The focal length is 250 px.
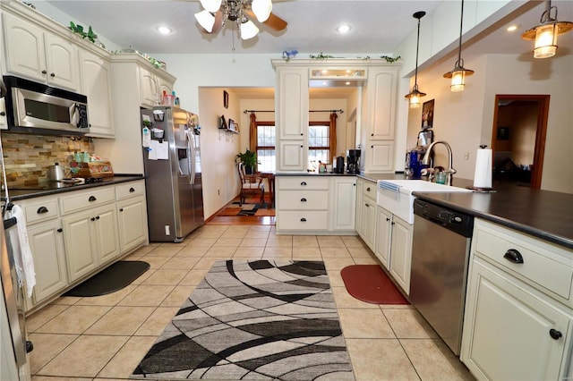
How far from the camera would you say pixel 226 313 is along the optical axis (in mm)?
1939

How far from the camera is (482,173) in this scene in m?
1.87

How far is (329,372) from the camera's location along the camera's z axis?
4.61 ft

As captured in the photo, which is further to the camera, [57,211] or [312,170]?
[312,170]

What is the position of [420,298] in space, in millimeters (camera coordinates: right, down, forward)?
(950, 766, 1782)

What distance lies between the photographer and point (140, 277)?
2.50 m

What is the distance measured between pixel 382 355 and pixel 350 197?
2.32 meters

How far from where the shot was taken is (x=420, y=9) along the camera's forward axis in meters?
2.63

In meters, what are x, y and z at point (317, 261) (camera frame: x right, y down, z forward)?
(0.35, 0.81, 2.87)

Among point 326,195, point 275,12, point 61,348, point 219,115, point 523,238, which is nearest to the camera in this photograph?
point 523,238

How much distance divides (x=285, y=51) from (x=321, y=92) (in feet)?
9.25

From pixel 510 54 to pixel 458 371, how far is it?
188 inches

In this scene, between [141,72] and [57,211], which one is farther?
[141,72]

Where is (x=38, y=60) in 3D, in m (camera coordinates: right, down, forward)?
(-2.14, -1.13, 2.17)

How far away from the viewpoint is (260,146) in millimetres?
7625

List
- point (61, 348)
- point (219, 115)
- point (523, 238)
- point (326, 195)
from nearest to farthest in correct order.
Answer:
point (523, 238) → point (61, 348) → point (326, 195) → point (219, 115)

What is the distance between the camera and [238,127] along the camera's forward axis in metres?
7.24

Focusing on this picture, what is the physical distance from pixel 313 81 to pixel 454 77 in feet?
6.80

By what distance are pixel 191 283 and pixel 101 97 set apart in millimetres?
2412

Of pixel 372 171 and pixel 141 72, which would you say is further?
pixel 372 171

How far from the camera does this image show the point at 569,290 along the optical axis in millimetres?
841

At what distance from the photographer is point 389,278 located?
2.46m

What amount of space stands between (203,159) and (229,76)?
1.47 metres
